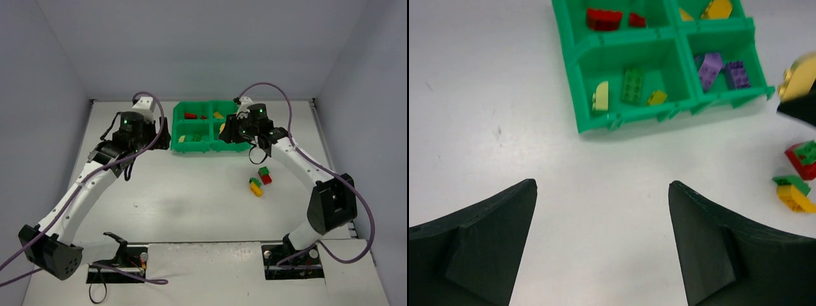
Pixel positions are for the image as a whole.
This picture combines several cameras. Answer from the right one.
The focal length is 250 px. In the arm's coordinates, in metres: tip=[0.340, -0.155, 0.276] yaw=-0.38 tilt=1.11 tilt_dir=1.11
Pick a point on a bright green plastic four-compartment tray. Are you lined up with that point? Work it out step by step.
Bright green plastic four-compartment tray: pixel (622, 121)
Where the gripper would land if lowered vertically: (579, 202)
Offset right in the image ≈ 0.053 m
Offset up in the image ≈ 0.113 m
Image right, in the arm's axes = (cos(yaw), sin(yaw)) = (cos(-0.38), sin(-0.38)) = (0.929, -0.371)
Image up, in the arm's axes = (-sin(yaw), cos(yaw)) = (0.371, 0.929)
Move = offset right × image right + offset up × image up = 0.053 × (0.929, -0.371) + 0.113 × (0.371, 0.929) = (0.091, 0.085) m
Goal = tip + move = (0.340, -0.155) + (0.091, 0.085) = (0.431, -0.070) m
Distance to move = √(0.091² + 0.085²) = 0.125 m
Lined up (within 0.02 m)? 0.125 ≥ 0.02, so no
